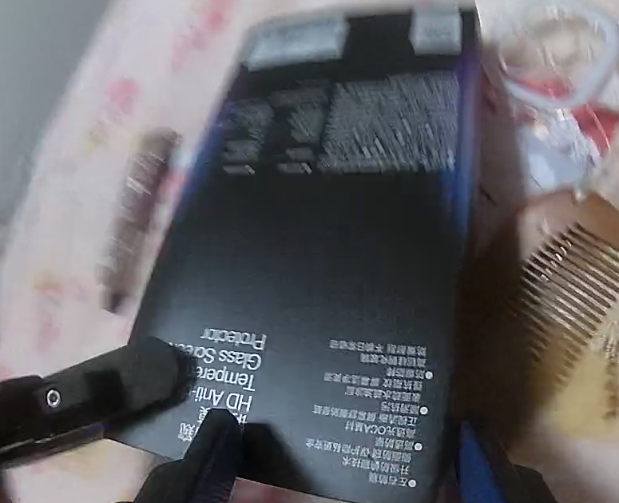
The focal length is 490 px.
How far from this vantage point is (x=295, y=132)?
6.18 inches

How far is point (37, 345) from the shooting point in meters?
0.430

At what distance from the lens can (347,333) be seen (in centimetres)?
12.0

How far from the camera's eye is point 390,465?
0.105 metres

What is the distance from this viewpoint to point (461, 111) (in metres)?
0.140

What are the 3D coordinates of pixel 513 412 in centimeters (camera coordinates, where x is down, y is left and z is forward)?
(4.9, -6.3, 13.6)

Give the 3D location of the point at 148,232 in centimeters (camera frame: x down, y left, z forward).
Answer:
(-1.5, 11.5, 33.7)

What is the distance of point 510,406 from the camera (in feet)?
0.449

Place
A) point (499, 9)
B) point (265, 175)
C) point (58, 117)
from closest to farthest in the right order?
1. point (265, 175)
2. point (499, 9)
3. point (58, 117)

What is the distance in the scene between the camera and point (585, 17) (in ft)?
0.500

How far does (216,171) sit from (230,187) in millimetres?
11

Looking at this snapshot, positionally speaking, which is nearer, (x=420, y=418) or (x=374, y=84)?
(x=420, y=418)

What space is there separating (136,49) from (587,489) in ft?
1.691

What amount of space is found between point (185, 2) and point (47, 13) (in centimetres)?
149.8

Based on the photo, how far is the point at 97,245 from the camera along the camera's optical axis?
36.8 cm

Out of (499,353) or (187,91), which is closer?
(499,353)

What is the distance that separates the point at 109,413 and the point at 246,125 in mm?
104

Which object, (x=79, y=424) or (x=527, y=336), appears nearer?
(x=79, y=424)

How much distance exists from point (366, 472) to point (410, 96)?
11.2 cm

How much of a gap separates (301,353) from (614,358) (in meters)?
0.091

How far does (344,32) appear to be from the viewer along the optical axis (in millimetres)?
174

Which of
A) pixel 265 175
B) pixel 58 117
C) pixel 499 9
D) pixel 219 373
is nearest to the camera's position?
pixel 219 373

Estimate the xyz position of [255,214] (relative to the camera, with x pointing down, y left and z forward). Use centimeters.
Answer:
(-1.1, 1.6, 14.6)
